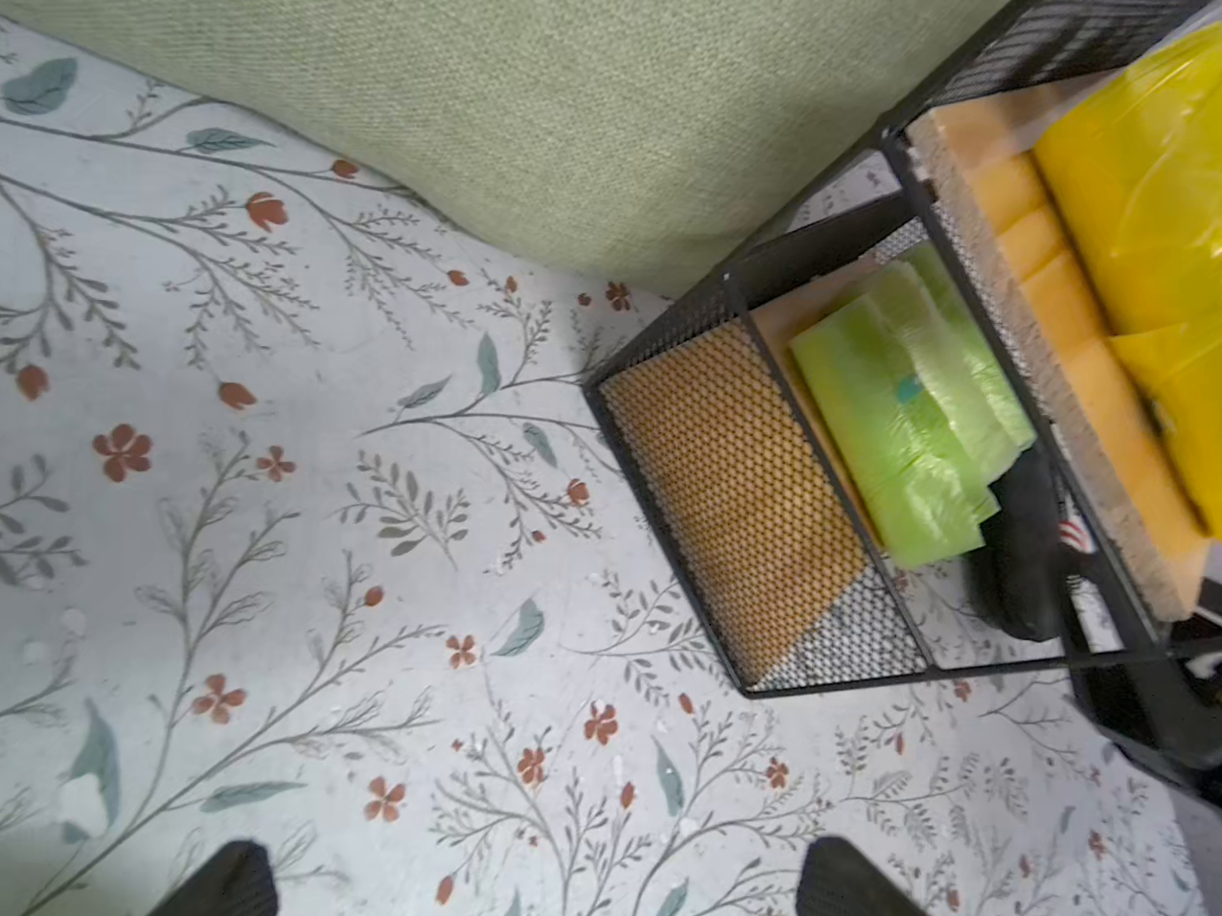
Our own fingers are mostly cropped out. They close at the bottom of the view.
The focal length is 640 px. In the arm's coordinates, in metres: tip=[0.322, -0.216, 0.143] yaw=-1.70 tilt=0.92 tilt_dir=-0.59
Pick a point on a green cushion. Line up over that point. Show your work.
Green cushion: at (607, 93)
Going straight down, the gripper lands at: (340, 804)
Error right in the picture ≈ 0.038 m
Error up in the picture ≈ 0.198 m
Picture right, in the arm's axes = (cos(yaw), sin(yaw)) = (cos(-1.70), sin(-1.70)) = (-0.129, -0.992)
Picture up, in the arm's axes = (-sin(yaw), cos(yaw)) = (0.992, -0.129)
Move = error right × picture right + error up × picture up = 0.038 × (-0.129, -0.992) + 0.198 × (0.992, -0.129) = (0.192, -0.063) m
Goal = tip + move = (0.322, -0.216) + (0.192, -0.063) = (0.514, -0.279) m
Length of the move = √(0.192² + (-0.063)²) = 0.202 m
Lined up already (within 0.02 m)? 0.202 ≥ 0.02, so no
